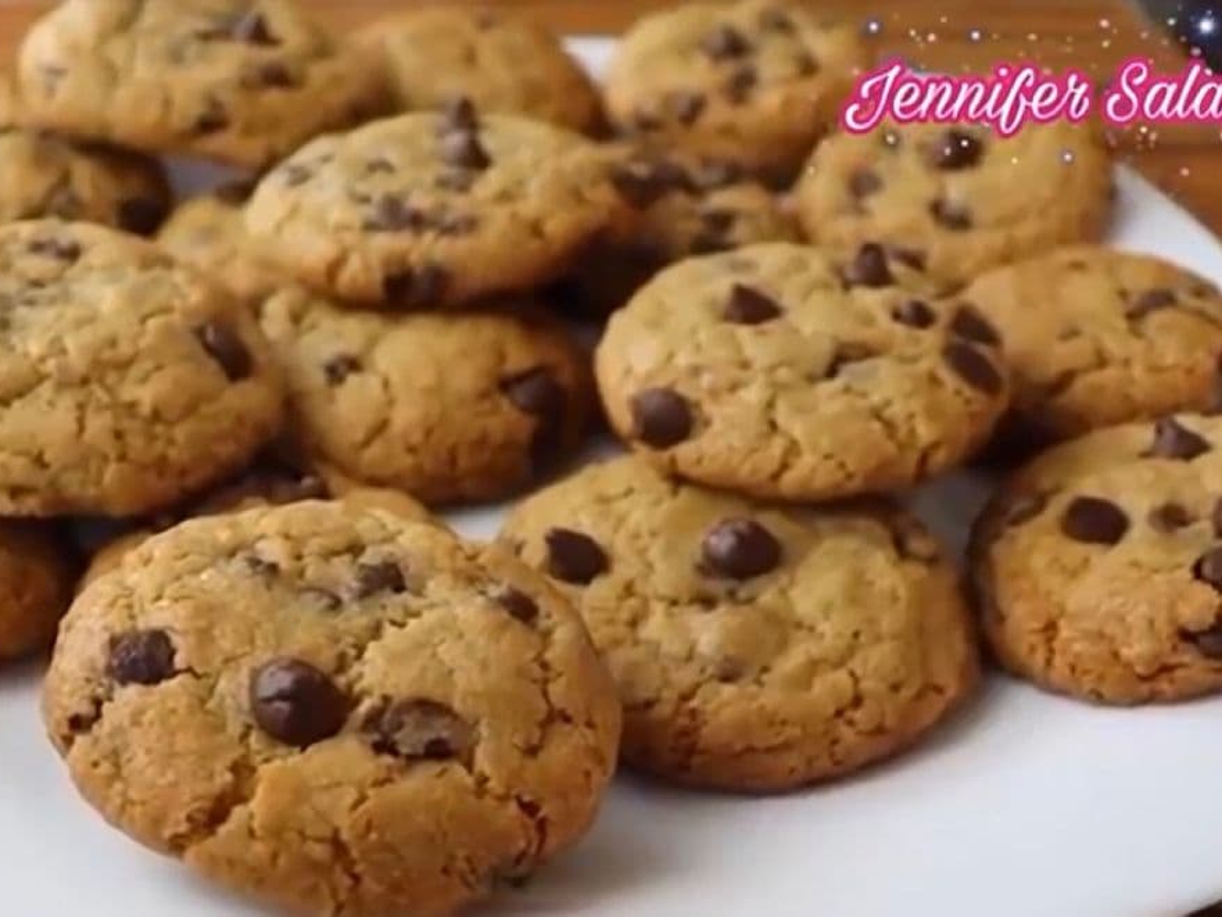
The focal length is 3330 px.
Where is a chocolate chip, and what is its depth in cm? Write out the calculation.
Location: (419, 730)
Opposite edges: (365, 724), (472, 735)
Apparent size = √((472 − 365)² + (735 − 724)²) = 108 px
Real size ≈ 1.3 cm
Distance from the camera = focal length × real size / apparent size = 3330 × 1.3 / 108 = 40.1 cm
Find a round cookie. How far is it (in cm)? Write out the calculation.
Location: (752, 622)
Opposite edges: (502, 534), (964, 697)
Apparent size = √((964 − 502)² + (697 − 534)²) = 490 px
Real size ≈ 6.4 cm
Distance from the camera = focal length × real size / apparent size = 3330 × 6.4 / 490 = 43.5 cm
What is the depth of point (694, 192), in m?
0.519
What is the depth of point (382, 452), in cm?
47.2
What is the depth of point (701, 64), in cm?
55.0
